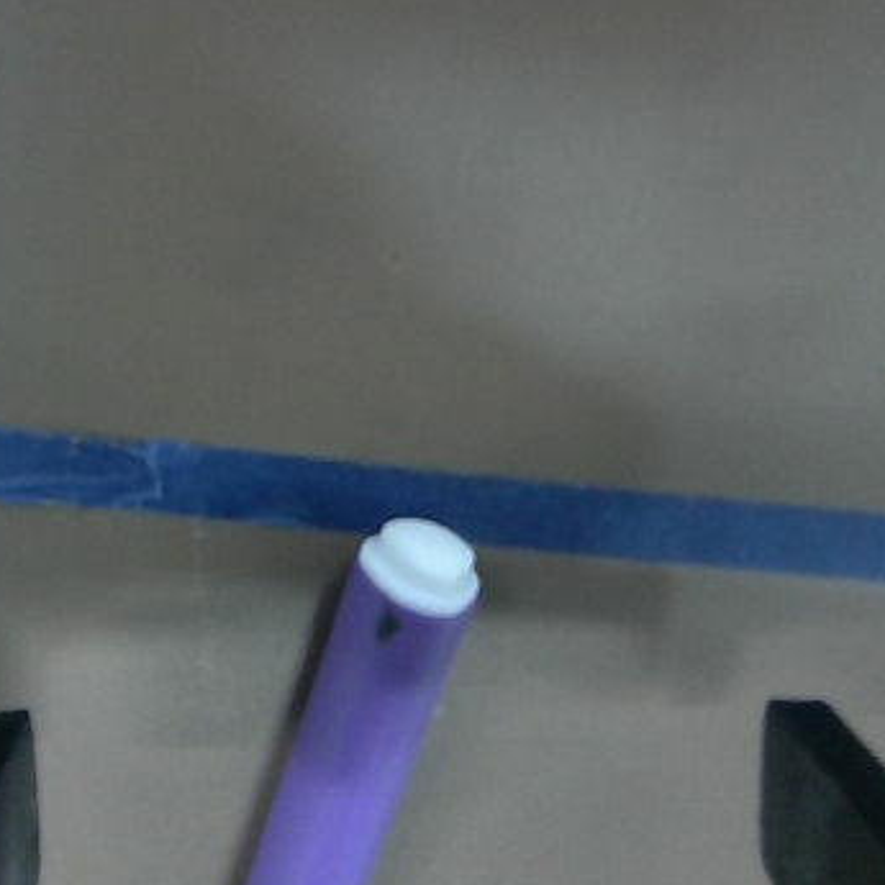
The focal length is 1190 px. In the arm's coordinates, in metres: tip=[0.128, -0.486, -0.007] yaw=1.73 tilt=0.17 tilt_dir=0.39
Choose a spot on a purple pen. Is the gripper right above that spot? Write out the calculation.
Purple pen: at (409, 593)
Going straight down, the gripper lands at: (391, 731)
Gap right in the image ≈ 0.001 m
Gap up in the image ≈ 0.027 m
Image right, in the arm's axes = (cos(yaw), sin(yaw)) = (cos(1.73), sin(1.73)) = (-0.159, 0.987)
Image up, in the arm's axes = (-sin(yaw), cos(yaw)) = (-0.987, -0.159)
Move = gap right × image right + gap up × image up = 0.001 × (-0.159, 0.987) + 0.027 × (-0.987, -0.159) = (-0.027, -0.003) m
Goal = tip + move = (0.128, -0.486) + (-0.027, -0.003) = (0.101, -0.489) m
Length of the move = √((-0.027)² + (-0.003)²) = 0.027 m
Lined up (within 0.02 m)? 0.027 ≥ 0.02, so no
